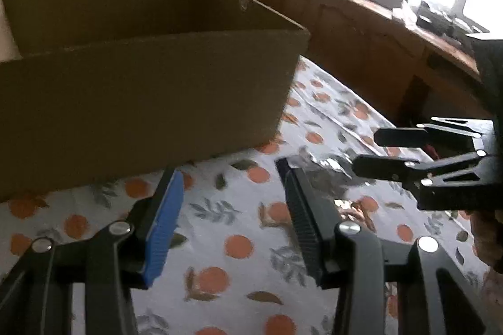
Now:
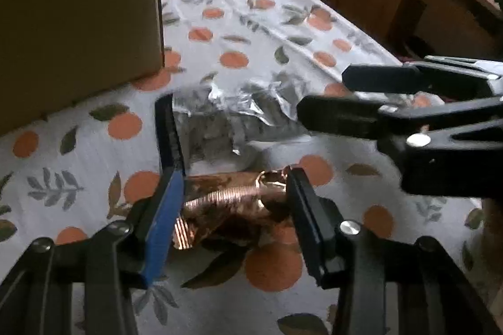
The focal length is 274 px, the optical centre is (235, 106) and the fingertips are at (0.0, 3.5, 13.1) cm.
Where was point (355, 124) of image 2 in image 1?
[389, 173]
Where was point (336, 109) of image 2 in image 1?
[377, 163]
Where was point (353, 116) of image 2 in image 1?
[388, 168]
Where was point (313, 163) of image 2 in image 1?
[367, 200]
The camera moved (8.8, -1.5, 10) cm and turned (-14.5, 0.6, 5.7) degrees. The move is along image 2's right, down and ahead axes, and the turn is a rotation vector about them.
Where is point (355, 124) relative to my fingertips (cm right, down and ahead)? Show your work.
Same point in image 1: (389, 173)
Lens distortion: too large to triangulate
Estimated depth ≈ 11.2 cm
Right of the camera ≈ 5.3 cm
Down from the camera ≈ 0.8 cm
Offset = (right, down, depth) - fingertips = (5.3, 0.8, 11.2) - (0.0, 3.5, 13.1) = (5.3, -2.7, -1.9) cm
Is that point where the fingertips would close? no
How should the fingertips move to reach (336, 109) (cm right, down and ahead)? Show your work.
Same point in image 1: (377, 163)
Lens distortion: too large to triangulate
Estimated depth ≈ 12.0 cm
Right of the camera ≈ 4.7 cm
Down from the camera ≈ 0.2 cm
Offset = (right, down, depth) - fingertips = (4.7, 0.2, 12.0) - (0.0, 3.5, 13.1) = (4.7, -3.3, -1.1) cm
Is that point where the fingertips would close? no
